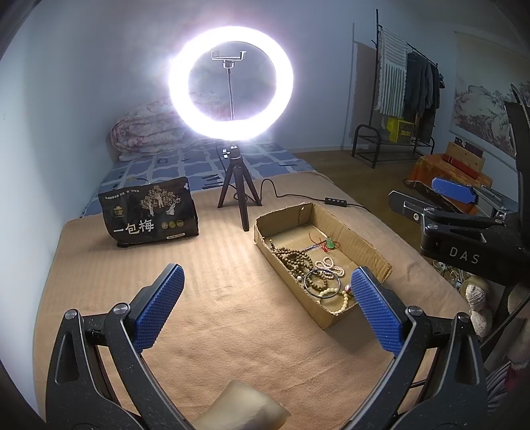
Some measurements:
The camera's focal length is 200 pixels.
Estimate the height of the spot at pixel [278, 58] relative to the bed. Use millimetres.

Approximately 394 mm

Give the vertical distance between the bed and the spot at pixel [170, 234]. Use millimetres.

Approximately 21 mm

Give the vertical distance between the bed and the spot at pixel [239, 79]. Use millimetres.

Approximately 345 mm

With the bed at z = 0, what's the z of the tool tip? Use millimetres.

Approximately 219 mm

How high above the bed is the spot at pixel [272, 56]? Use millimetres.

Approximately 398 mm

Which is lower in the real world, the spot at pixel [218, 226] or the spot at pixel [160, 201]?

The spot at pixel [218, 226]

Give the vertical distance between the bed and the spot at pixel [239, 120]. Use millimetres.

Approximately 252 mm

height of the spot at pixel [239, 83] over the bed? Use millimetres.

Approximately 336 mm

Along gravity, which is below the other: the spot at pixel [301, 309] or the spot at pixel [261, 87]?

The spot at pixel [301, 309]

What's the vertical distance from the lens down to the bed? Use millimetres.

Approximately 320 mm

